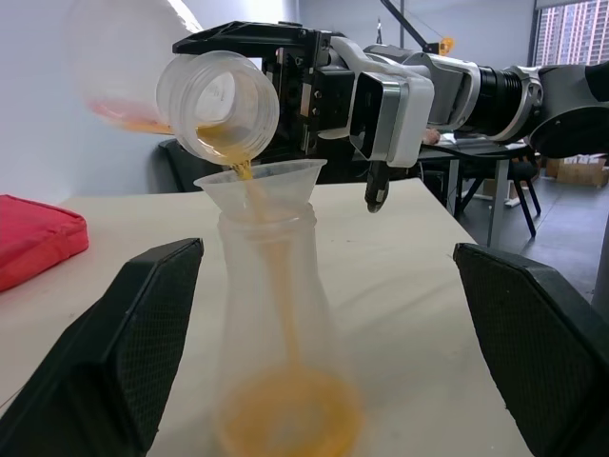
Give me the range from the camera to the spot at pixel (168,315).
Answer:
around 0.07 m
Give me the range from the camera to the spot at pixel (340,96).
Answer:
around 0.19 m
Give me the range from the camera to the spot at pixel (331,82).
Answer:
around 0.19 m
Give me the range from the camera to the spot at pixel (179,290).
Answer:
around 0.08 m
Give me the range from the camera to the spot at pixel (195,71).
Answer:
around 0.16 m
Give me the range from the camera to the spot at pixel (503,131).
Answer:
around 0.31 m
